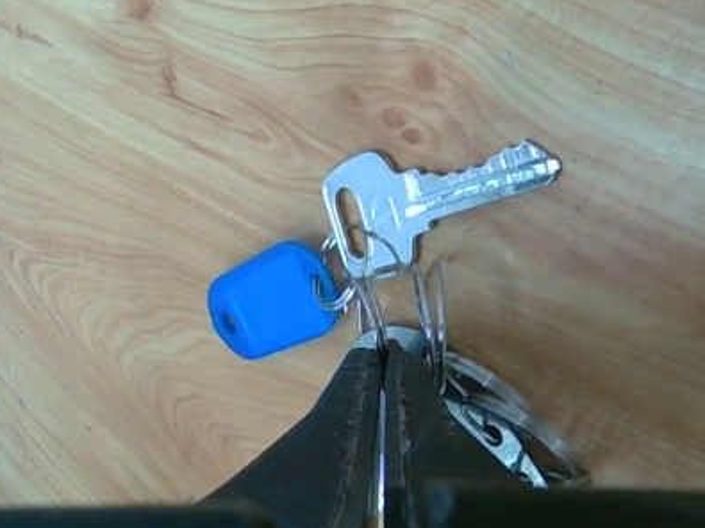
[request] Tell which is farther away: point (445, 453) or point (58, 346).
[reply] point (58, 346)
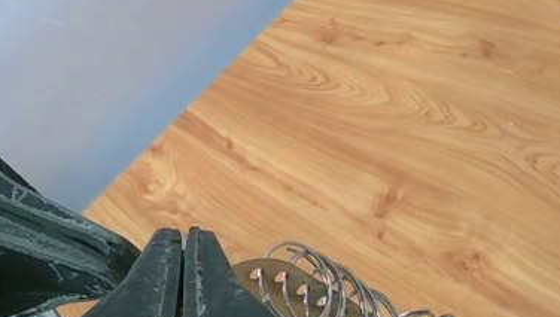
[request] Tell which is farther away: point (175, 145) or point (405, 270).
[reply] point (175, 145)
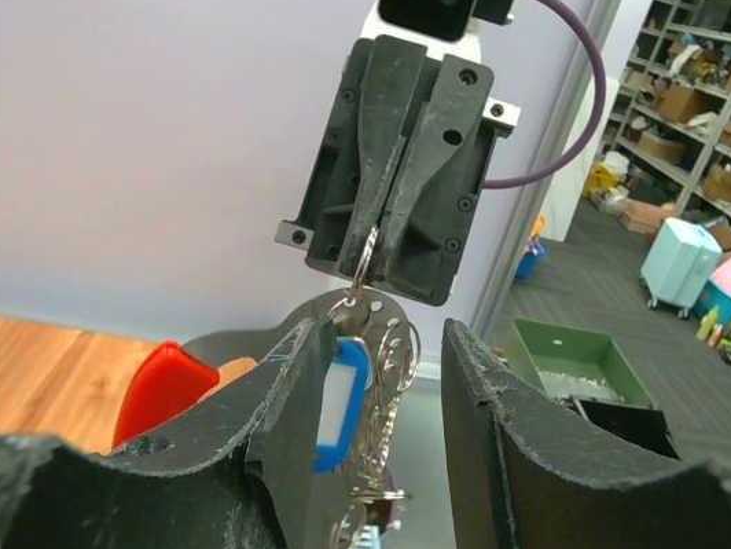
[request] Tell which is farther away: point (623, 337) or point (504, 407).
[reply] point (623, 337)
